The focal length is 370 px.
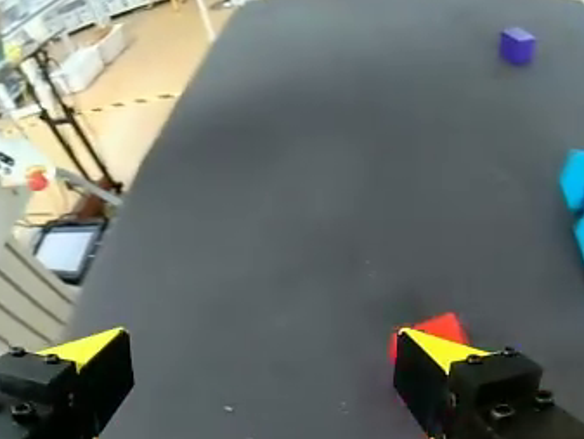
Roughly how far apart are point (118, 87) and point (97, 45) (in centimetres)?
64.7

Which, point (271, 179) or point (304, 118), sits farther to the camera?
point (304, 118)

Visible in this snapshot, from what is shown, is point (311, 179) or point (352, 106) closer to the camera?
point (311, 179)

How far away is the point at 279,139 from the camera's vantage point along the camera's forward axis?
29.0cm

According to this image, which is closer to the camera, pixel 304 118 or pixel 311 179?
pixel 311 179

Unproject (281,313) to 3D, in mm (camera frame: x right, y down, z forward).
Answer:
(-5, 51, 194)

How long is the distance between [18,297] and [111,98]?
215.4 cm

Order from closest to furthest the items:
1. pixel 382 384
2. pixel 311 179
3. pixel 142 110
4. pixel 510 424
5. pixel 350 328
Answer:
pixel 510 424
pixel 382 384
pixel 350 328
pixel 311 179
pixel 142 110

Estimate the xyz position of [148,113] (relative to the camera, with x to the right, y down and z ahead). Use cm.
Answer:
(-80.8, -59.4, 189.7)

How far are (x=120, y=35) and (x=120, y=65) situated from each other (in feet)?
1.330

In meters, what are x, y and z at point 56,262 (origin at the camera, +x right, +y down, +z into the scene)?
(-0.599, 0.116, 0.795)

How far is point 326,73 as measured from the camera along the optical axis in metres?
0.347

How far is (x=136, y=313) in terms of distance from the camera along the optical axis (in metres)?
0.207

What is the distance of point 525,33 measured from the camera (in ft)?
0.983

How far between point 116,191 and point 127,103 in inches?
34.55

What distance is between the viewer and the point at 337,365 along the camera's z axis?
0.170 meters

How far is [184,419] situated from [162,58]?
8.966 feet

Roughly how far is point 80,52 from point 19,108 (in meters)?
0.781

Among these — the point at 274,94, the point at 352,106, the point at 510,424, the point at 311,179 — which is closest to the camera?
the point at 510,424

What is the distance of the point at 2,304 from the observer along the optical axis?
1.225 ft

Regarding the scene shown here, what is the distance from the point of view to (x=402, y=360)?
3.88 inches

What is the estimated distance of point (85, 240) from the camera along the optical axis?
82.5 cm

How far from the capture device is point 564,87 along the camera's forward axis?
0.280 m
